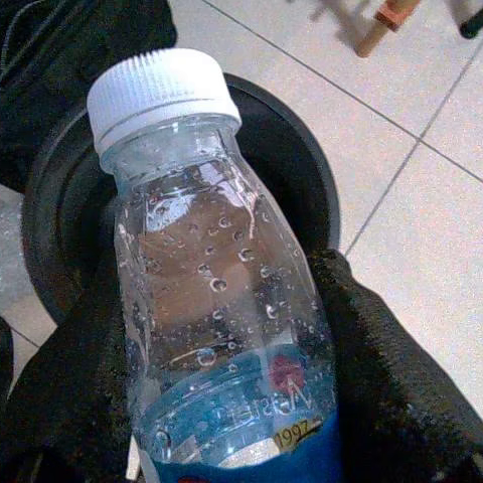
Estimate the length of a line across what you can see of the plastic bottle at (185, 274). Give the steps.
Actual size: about 3.7 cm
Edges: (119, 284), (306, 258)
Size in pixels = sqrt((306 - 119)^2 + (284 - 258)^2) = 189 px
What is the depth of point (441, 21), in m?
0.636
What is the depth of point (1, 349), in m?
0.545
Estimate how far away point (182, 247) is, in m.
0.076
